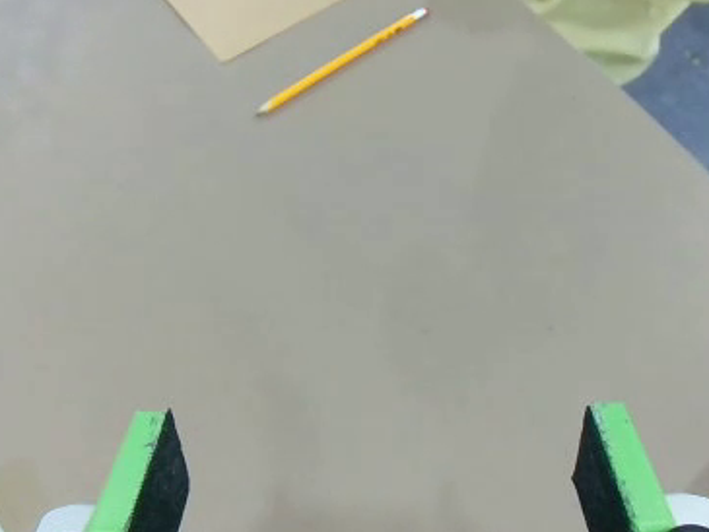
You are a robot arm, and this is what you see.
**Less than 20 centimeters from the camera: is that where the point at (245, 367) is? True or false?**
false

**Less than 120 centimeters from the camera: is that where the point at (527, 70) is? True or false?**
true

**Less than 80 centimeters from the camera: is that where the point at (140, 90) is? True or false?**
true

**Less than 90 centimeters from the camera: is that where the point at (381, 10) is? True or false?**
true

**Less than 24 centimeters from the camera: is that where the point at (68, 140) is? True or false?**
false

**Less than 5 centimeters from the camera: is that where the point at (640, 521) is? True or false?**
false

